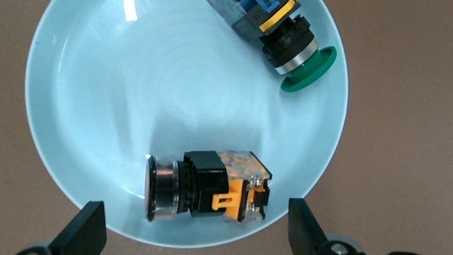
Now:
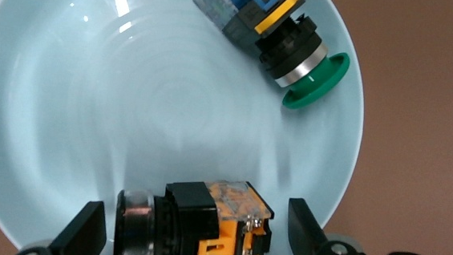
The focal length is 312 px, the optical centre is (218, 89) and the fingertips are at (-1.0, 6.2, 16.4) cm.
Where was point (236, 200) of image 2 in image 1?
[241, 165]
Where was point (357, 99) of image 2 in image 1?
[343, 85]
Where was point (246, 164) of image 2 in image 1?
[250, 137]
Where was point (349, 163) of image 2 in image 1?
[334, 139]
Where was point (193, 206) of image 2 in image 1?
[208, 168]
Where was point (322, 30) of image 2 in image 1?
[315, 26]
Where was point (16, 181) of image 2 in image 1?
[65, 148]
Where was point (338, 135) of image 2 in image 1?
[326, 115]
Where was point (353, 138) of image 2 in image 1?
[338, 118]
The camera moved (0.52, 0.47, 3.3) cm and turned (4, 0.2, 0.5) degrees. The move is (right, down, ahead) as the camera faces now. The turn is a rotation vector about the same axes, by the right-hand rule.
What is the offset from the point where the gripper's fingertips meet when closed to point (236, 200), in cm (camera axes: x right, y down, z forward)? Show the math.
In image 1: (241, 165)
Lens distortion: small
Without the rotation = (241, 165) rotated by (-4, -0.2, -0.5) degrees = (241, 188)
Shift in y = 188 - 200 = -12 px
Pixels from centre = 188 - 89 = 99 px
Depth = (focal length · move down - pixels from centre · move ahead) / shift = (312 · 0.47 - 99 · 3.3) / (-12) = (146.64 - 326.7) / (-12) = -180.06 / (-12) = 15.0 cm
Right of the camera = (x - centre x) · depth / focal length = (236 - 218) · 15.0 / 312 = 0.9 cm
Down from the camera = (y - centre y) · depth / focal length = (200 - 89) · 15.0 / 312 = 5.3 cm
From the fingertips = (right, down, depth) - fingertips = (0.9, 5.3, 15.0) - (-1.0, 6.2, 16.4) = (1.9, -0.9, -1.4) cm
Between the fingers? yes
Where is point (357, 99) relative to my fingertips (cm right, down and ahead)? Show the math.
In image 1: (343, 85)
Lens distortion: small
Without the rotation = (343, 85) rotated by (-4, -0.2, -0.5) degrees = (342, 106)
Shift in x = 342 - 357 = -15 px
Pixels from centre = 342 - 218 = 124 px
Depth = (focal length · move right - pixels from centre · move ahead) / shift = (312 · 0.52 - 124 · 3.3) / (-15) = (162.24 - 409.2) / (-15) = -246.96 / (-15) = 16.5 cm
Right of the camera = (x - centre x) · depth / focal length = (357 - 218) · 16.5 / 312 = 7.4 cm
Down from the camera = (y - centre y) · depth / focal length = (99 - 89) · 16.5 / 312 = 0.5 cm
From the fingertips = (right, down, depth) - fingertips = (7.4, 0.5, 16.5) - (-1.0, 6.2, 16.4) = (8.4, -5.7, 0.1) cm
Between the fingers? no
